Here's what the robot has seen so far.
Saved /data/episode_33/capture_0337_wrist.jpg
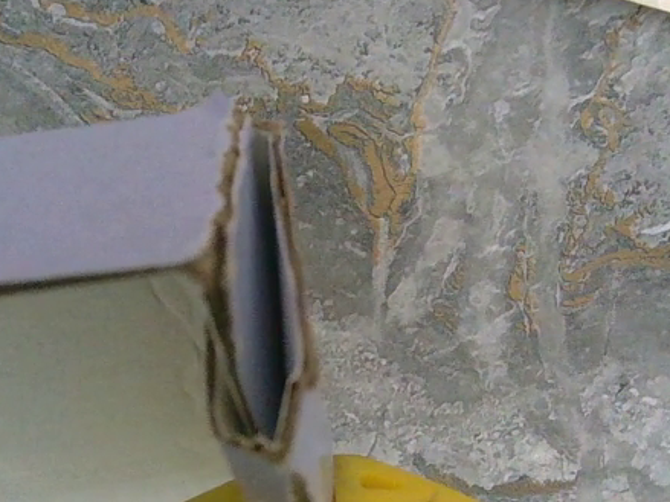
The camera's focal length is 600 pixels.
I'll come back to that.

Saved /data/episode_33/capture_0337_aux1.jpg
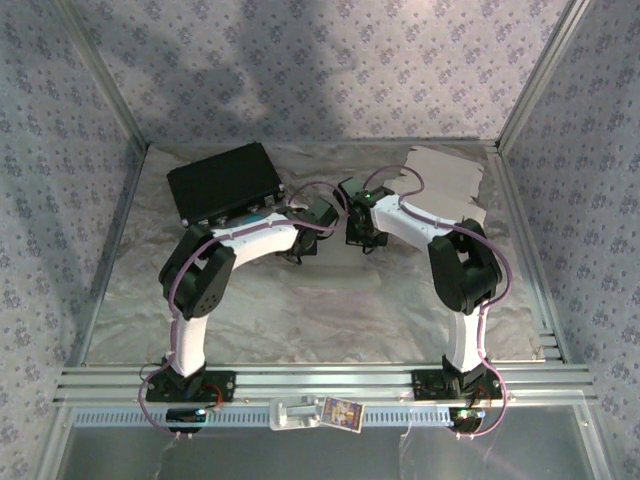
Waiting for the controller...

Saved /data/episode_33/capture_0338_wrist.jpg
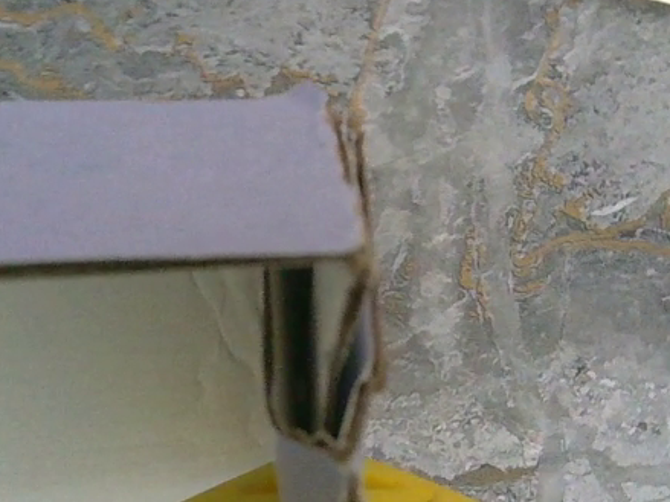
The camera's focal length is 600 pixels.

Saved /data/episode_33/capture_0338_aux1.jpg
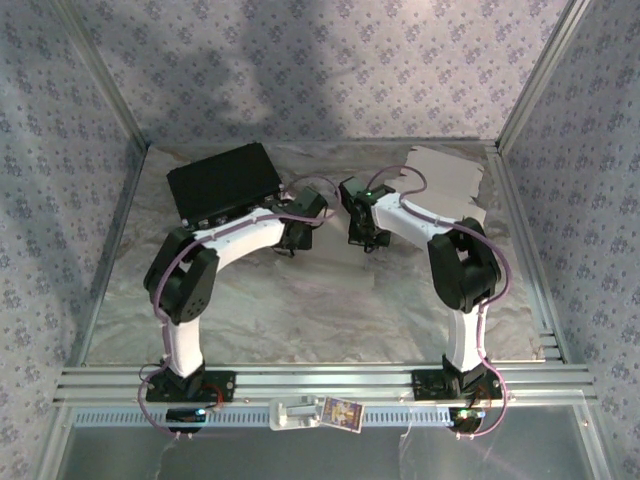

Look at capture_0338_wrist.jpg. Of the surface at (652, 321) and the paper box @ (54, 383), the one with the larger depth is the surface at (652, 321).
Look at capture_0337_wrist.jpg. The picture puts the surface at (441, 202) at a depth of 0.13 meters.
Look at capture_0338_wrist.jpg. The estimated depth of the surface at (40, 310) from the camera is 0.11 meters.
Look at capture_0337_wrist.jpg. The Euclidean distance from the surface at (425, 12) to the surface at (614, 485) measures 0.12 meters.
